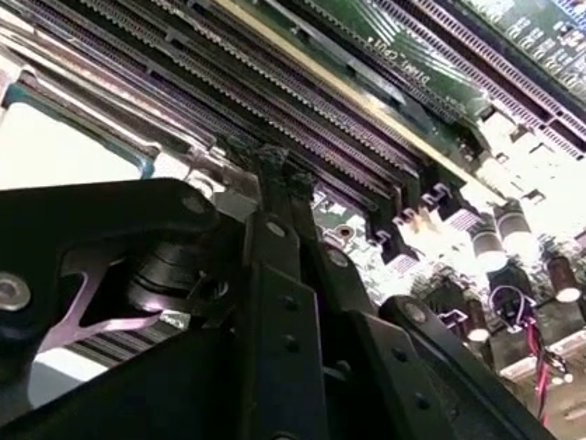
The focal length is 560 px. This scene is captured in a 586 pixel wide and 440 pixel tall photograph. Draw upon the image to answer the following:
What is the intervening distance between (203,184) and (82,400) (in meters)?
0.09

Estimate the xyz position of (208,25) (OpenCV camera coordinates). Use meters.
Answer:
(-0.019, -0.044, 0.124)

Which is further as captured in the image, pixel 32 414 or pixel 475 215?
pixel 475 215

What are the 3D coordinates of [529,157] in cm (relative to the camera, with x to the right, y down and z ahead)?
(5.9, -1.6, 14.7)

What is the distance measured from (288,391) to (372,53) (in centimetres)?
8.6

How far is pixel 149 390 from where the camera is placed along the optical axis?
7.0 cm

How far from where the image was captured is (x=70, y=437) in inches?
2.30

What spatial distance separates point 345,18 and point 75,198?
0.07 meters

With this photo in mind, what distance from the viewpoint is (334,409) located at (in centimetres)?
8.4

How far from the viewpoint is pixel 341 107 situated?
5.39 inches

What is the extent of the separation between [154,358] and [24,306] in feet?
0.06

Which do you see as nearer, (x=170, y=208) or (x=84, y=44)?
(x=170, y=208)

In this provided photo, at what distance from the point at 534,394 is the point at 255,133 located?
0.12 metres

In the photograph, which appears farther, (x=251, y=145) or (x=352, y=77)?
(x=251, y=145)

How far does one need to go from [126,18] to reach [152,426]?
3.73 inches

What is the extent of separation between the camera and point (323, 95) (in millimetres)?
135

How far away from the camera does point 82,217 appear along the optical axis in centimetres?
9.0

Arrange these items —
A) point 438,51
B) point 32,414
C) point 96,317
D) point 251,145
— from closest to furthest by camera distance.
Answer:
point 32,414, point 96,317, point 438,51, point 251,145

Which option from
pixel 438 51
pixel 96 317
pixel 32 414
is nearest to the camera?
pixel 32 414

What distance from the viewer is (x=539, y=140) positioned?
142 mm

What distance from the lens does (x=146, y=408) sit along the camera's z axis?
6.7cm

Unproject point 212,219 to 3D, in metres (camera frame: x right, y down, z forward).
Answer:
(-0.016, 0.000, 0.111)

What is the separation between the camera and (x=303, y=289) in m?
0.10
